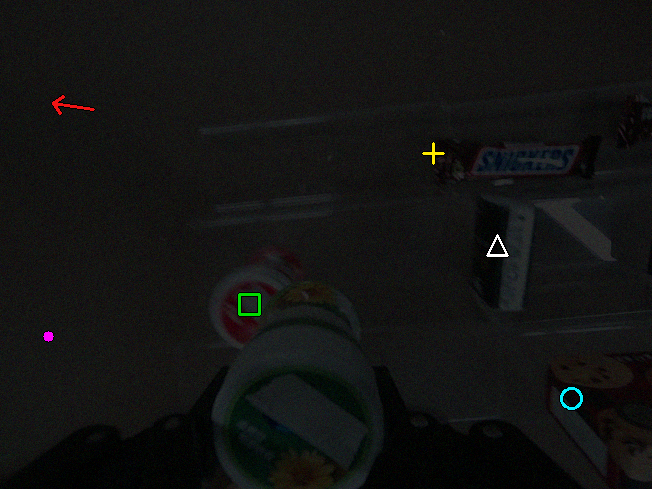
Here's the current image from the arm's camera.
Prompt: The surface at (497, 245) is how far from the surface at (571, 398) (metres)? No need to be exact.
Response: 0.11

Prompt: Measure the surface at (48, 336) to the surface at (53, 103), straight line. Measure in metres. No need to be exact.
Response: 0.26

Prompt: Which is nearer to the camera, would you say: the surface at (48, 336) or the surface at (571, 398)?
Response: surface at (571, 398)

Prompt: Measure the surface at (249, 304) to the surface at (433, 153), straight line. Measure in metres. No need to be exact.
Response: 0.24

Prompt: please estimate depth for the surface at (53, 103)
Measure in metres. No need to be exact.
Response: 0.39

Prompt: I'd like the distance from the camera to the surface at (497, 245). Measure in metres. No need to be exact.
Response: 0.27

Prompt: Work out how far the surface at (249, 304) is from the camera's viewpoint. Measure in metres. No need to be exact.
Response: 0.25

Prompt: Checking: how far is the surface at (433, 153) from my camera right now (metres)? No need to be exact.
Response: 0.39

